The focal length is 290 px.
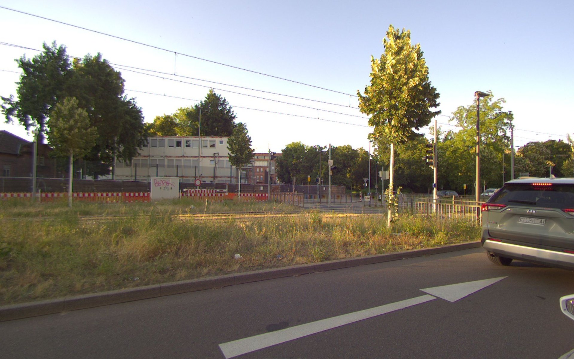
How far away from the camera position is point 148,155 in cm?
4266

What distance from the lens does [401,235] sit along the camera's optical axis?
7.57 meters

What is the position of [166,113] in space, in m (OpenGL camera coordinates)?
(-26.91, 14.35, -64.50)

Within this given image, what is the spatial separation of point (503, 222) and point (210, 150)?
41253 mm

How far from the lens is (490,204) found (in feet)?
16.9

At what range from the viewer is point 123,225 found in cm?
797

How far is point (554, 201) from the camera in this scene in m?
4.48

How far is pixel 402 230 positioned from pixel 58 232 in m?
8.85

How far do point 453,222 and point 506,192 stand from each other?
12.6ft

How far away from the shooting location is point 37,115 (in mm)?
30682

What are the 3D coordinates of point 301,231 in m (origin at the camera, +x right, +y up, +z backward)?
(0.34, -1.28, -7.95)

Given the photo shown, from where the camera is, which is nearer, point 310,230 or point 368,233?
point 368,233

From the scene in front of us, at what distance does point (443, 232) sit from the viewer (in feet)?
28.1

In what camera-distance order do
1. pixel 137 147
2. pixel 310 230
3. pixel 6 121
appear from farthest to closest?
1. pixel 137 147
2. pixel 6 121
3. pixel 310 230

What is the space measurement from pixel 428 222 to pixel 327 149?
2480 inches

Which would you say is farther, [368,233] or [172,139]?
[172,139]

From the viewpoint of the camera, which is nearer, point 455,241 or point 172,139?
point 455,241

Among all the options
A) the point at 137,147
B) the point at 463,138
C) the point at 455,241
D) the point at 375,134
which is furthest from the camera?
the point at 463,138

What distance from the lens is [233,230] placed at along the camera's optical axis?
7900mm

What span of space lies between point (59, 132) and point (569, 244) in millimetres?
20309

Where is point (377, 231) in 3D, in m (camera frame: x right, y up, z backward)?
(2.33, -1.27, -7.79)

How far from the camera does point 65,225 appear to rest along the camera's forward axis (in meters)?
7.06

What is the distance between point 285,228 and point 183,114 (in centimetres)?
6436
